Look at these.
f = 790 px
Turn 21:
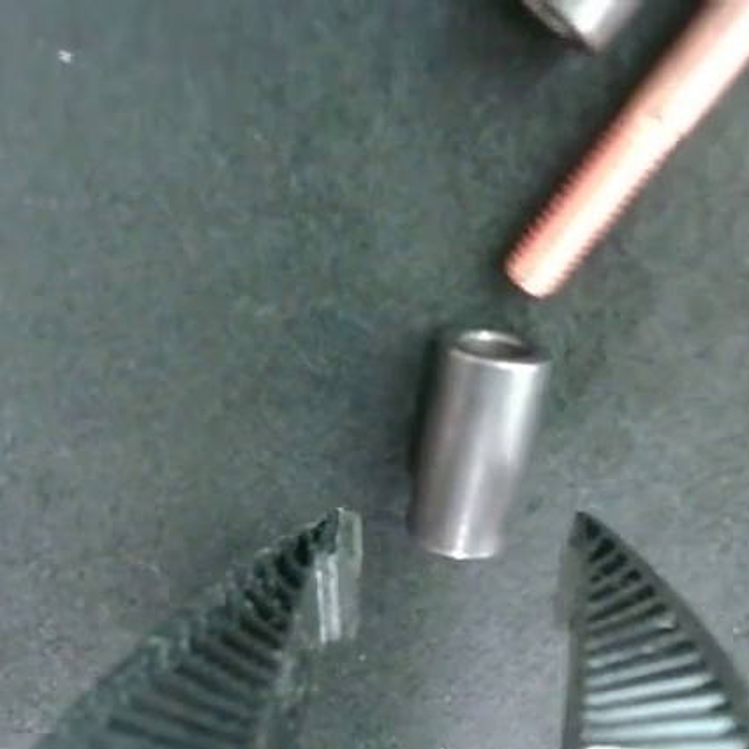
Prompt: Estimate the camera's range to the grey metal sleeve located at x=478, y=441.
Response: 12.4 cm

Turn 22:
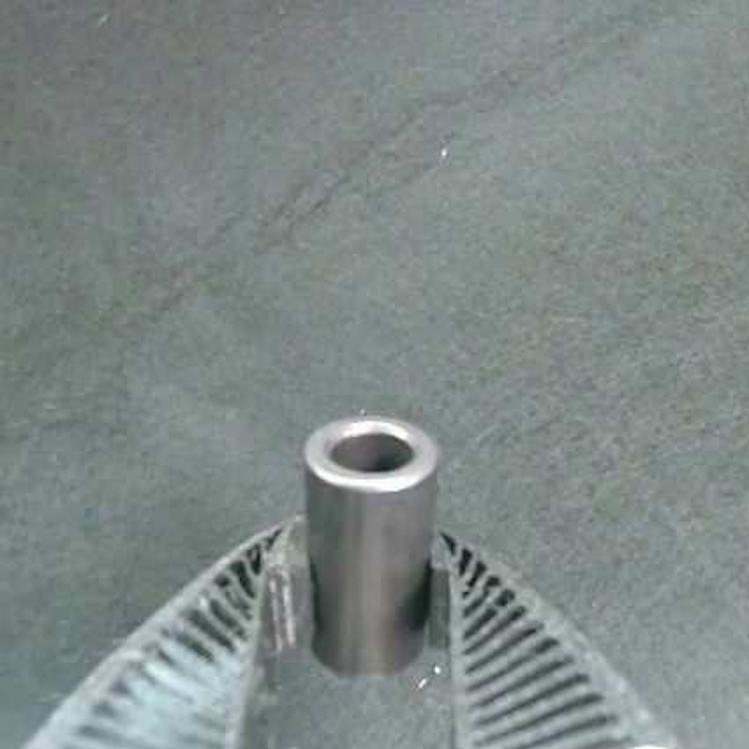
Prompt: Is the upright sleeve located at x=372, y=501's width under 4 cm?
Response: yes

